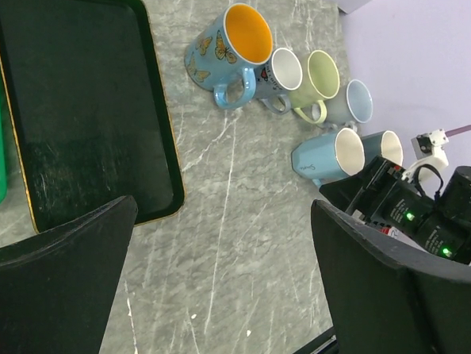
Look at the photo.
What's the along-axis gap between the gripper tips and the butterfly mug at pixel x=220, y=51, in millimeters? around 297 mm
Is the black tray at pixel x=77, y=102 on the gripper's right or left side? left
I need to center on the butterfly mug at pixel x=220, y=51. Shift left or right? left
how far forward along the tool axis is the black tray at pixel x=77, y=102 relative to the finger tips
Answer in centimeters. around 22.1 cm
